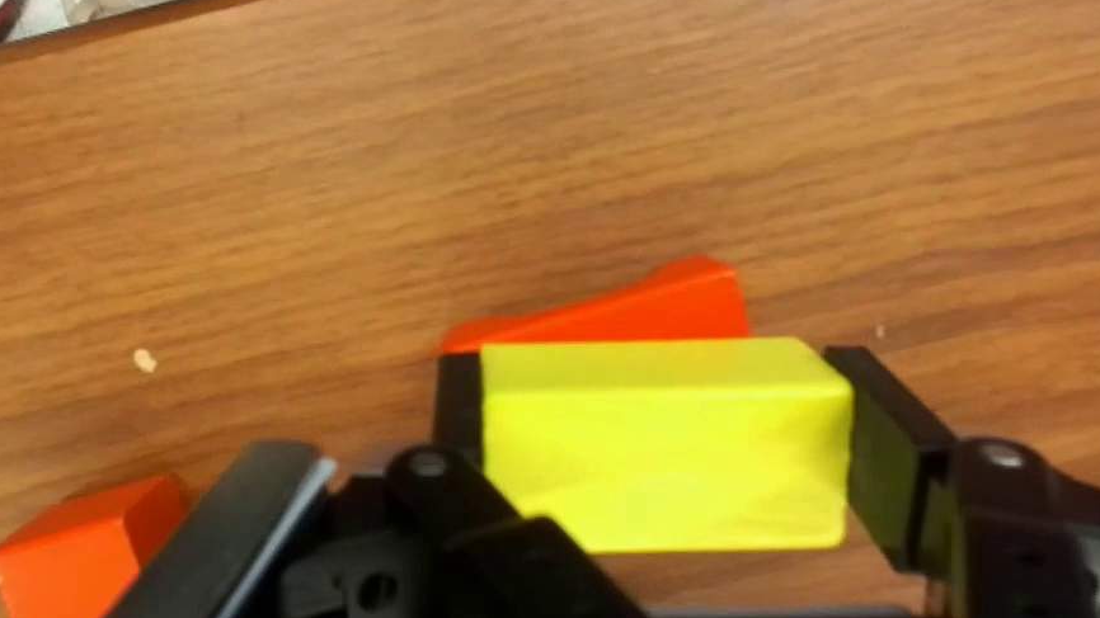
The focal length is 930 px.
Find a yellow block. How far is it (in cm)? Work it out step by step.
Position in the image: (664, 443)
Edge pixels: (666, 341), (669, 549)
Size in pixels = √((669 - 666)² + (549 - 341)²) = 208 px
Physical size ≈ 3.6 cm
Distance from the camera = focal length · physical size / size in pixels = 930 · 3.6 / 208 = 16.1 cm
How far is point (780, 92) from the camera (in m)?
0.200
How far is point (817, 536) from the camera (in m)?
0.157
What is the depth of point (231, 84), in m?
0.204
